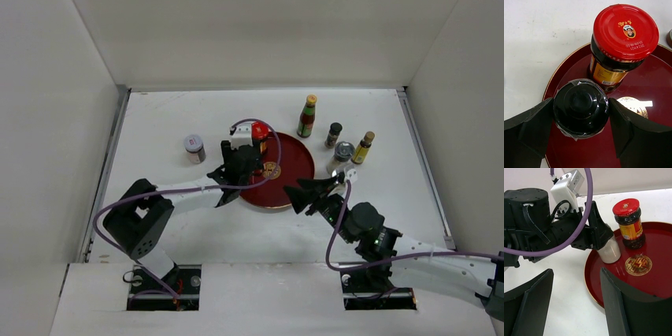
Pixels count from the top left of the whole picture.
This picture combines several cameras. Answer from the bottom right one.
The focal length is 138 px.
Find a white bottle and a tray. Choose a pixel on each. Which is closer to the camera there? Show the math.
White bottle: pixel (610, 251), depth ≈ 38.3 cm
Tray: pixel (664, 273), depth ≈ 32.7 cm
Compare the depths: 32.7 < 38.3
Closer to the camera: tray
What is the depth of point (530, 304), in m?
0.084
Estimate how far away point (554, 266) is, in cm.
52.9
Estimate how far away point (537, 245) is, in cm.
22.8
